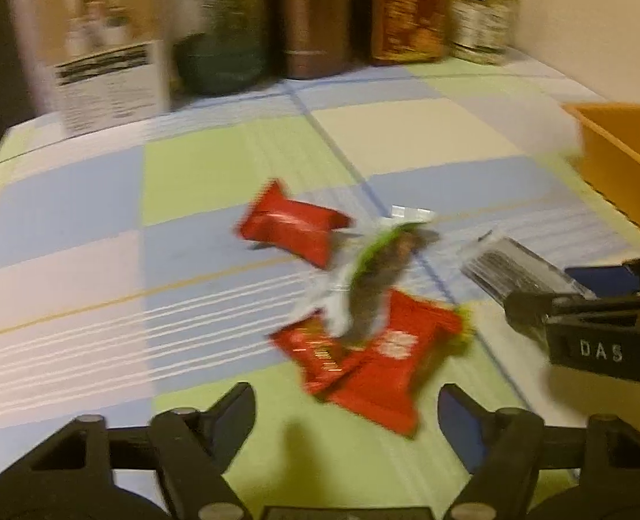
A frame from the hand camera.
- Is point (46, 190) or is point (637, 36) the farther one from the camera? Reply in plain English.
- The more distant is point (637, 36).
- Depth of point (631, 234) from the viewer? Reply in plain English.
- I'd estimate 29.1 cm.
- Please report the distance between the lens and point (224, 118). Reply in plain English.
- Somewhere near 44.1 cm.
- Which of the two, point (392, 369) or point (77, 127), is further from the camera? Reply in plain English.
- Farther: point (77, 127)
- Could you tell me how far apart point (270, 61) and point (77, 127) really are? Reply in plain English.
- approx 26.2 cm
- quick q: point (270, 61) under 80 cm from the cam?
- Yes.
